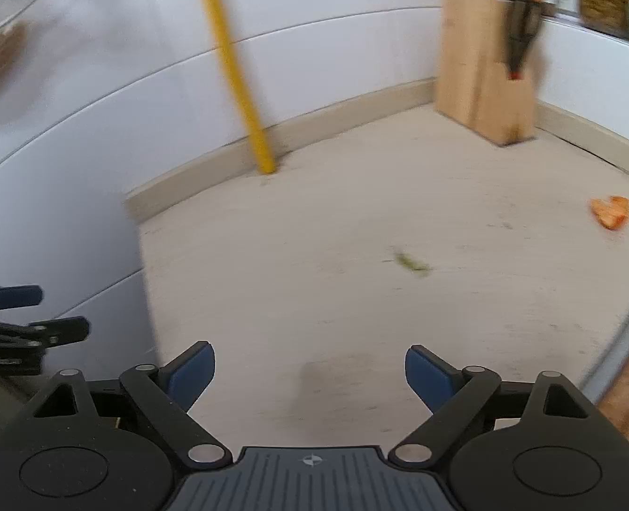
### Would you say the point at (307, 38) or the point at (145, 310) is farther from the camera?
That would be the point at (145, 310).

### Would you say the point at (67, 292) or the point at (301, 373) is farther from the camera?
That would be the point at (67, 292).

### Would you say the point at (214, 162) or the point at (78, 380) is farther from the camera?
That would be the point at (214, 162).

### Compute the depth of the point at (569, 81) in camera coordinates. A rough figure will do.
Roughly 13 inches from the viewpoint.

